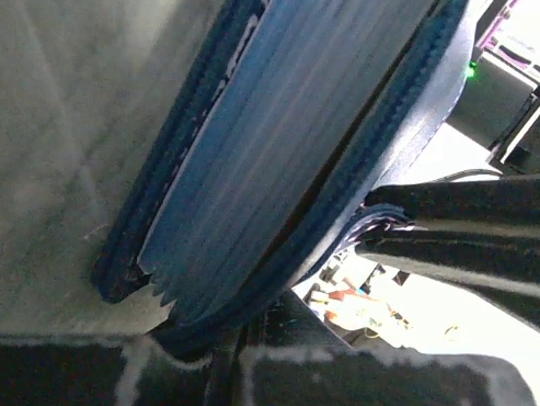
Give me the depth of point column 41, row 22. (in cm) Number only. 3.5
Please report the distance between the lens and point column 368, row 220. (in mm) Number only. 98
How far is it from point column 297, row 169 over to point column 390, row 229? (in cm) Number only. 3.9
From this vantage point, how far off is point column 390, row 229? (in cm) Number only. 9.7
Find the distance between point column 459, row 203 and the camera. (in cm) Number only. 8.7
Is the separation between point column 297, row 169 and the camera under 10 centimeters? yes
